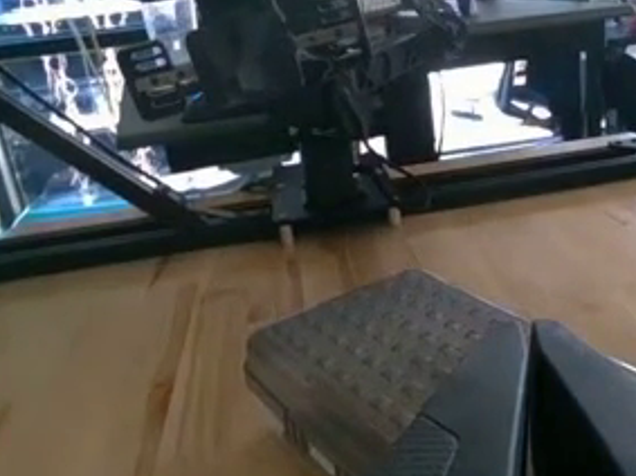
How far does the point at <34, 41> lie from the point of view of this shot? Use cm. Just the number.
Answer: 351.2
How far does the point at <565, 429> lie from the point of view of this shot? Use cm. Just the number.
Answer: 7.5
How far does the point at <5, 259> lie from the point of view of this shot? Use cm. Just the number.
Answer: 74.6
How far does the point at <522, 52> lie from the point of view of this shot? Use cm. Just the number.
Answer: 105.1
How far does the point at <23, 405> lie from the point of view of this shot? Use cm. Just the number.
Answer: 51.1
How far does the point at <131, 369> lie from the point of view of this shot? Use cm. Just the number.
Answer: 53.1
